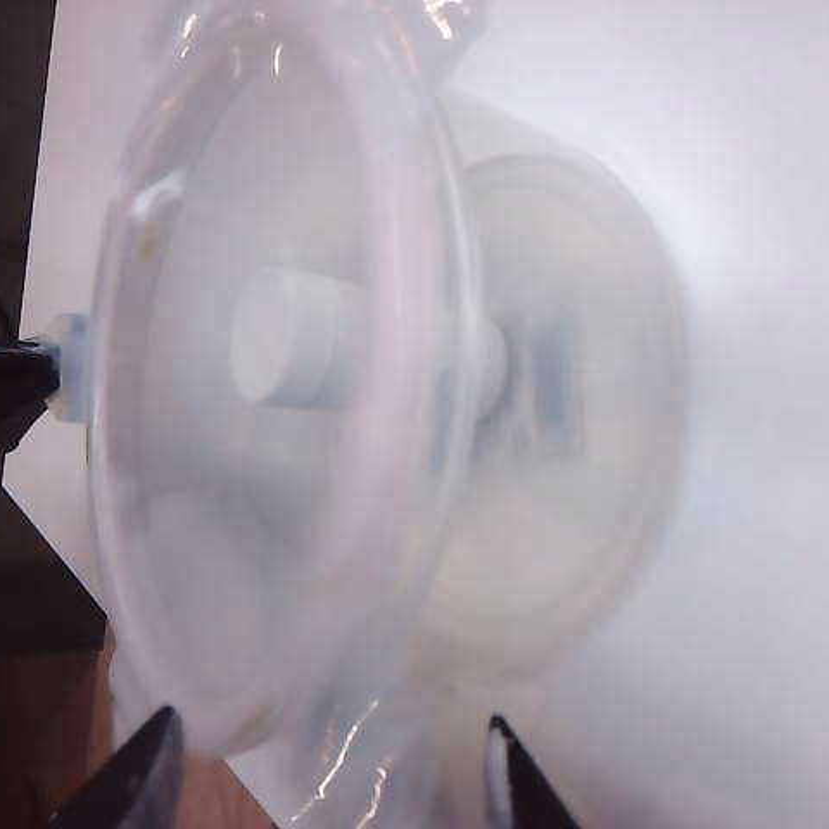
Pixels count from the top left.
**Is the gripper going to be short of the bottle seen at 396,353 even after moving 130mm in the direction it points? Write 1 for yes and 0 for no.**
0

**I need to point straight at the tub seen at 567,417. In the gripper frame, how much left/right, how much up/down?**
49mm right, 25mm down.

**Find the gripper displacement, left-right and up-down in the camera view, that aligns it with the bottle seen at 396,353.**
7mm right, 23mm up.

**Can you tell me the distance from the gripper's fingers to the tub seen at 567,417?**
123mm.

